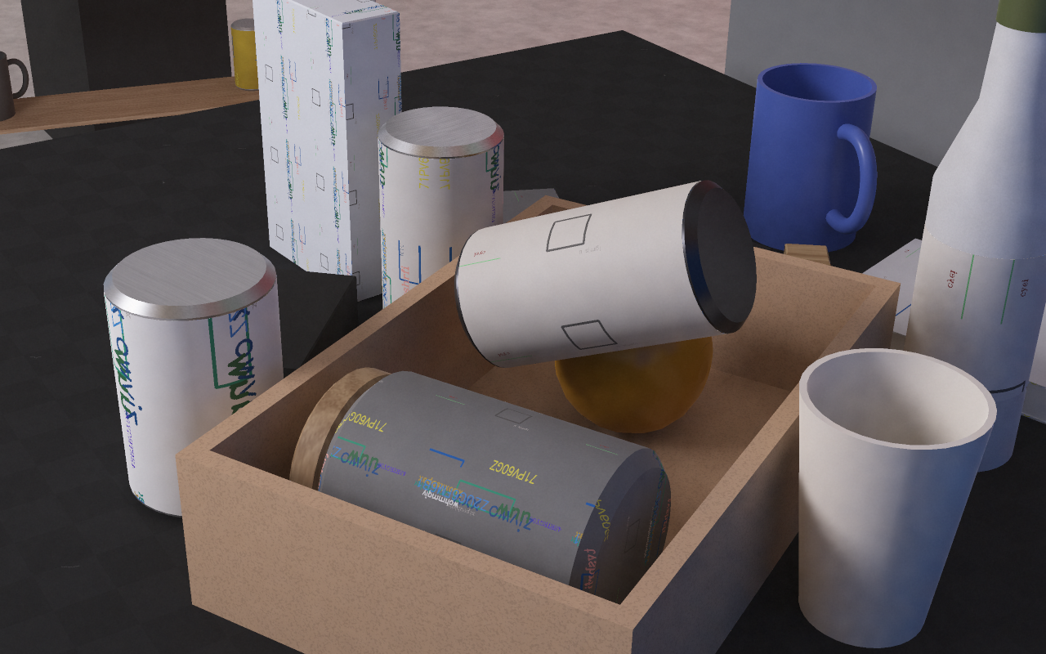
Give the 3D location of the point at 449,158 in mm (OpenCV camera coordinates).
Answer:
(-37, -85, 734)

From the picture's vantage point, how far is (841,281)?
2.365 ft

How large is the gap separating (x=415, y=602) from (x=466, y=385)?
23.1 centimetres

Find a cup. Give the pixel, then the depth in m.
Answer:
(881, 489), 0.545 m

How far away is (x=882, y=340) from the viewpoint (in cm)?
71.3

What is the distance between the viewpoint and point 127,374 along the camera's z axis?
627 millimetres

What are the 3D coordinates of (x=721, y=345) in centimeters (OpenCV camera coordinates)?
(10.6, 1.0, 77.2)

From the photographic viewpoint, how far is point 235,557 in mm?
579

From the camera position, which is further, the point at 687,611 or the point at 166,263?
the point at 166,263

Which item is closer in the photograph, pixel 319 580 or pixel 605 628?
pixel 605 628

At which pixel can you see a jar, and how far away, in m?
[489, 477], 0.552 m

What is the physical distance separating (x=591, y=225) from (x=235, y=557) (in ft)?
0.662

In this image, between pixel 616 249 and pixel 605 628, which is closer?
pixel 605 628

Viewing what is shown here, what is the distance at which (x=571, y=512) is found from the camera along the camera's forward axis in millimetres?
536

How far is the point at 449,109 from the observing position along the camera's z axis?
0.781 metres

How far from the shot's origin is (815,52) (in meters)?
1.315

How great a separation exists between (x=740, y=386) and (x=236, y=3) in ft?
11.832

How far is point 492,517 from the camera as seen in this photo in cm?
54.6

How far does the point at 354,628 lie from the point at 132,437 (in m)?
0.153
